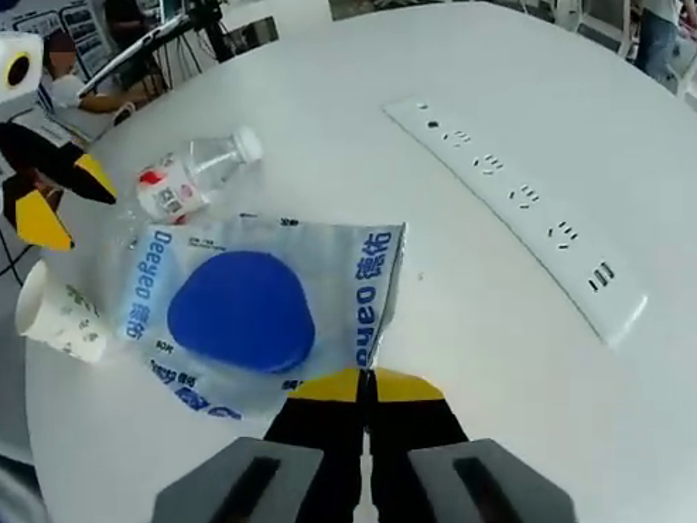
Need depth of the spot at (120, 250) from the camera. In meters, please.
0.25 meters

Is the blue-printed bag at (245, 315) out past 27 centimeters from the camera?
No

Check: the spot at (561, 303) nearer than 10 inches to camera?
Yes

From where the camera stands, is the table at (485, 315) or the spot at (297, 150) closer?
The table at (485, 315)

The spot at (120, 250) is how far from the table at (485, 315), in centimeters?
33 centimeters

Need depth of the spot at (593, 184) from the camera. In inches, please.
7 inches

